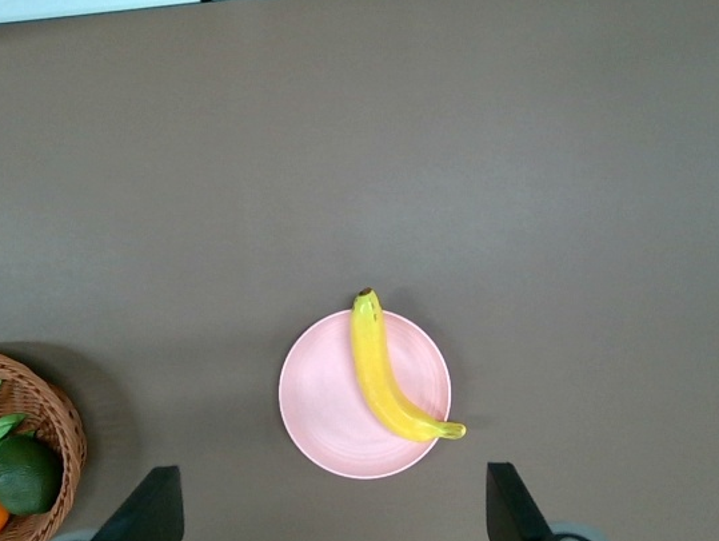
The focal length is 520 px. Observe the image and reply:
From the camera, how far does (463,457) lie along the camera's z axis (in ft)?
2.012

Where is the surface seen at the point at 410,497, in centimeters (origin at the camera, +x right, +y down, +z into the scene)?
(6.1, 27.5, 61.6)

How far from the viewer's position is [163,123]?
62.1 centimetres

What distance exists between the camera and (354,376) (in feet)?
2.001

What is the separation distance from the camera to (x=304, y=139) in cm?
61.5

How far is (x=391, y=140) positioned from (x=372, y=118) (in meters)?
0.035

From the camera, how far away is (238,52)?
0.617m

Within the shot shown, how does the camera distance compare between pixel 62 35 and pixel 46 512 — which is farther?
pixel 62 35

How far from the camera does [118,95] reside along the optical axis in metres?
0.623

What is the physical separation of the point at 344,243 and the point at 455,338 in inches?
6.82

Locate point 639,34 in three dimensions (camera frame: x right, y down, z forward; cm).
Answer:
(32.8, -27.7, 60.2)

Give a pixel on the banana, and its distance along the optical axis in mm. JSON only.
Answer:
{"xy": [384, 384], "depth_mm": 585}

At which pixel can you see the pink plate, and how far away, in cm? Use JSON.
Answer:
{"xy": [324, 425], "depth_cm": 60.9}

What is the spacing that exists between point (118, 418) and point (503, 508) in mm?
611

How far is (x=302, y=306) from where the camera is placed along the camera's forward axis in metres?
0.617

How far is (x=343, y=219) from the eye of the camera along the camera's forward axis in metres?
0.615

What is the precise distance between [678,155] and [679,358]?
24.1cm
